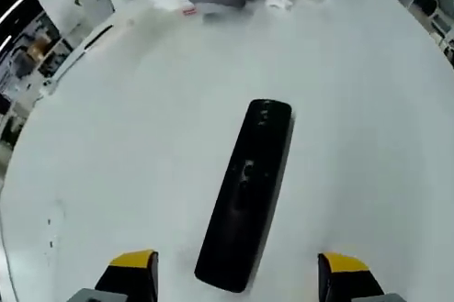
Can you estimate how wide the long black remote control seen at column 246, row 194 actually is in m? 0.041
Find the depth of the white table seen at column 378, row 151. Give it in m. 0.139
how far is the white table seen at column 378, row 151 from the long black remote control seen at column 246, row 194 in real life
Give it in m. 0.120
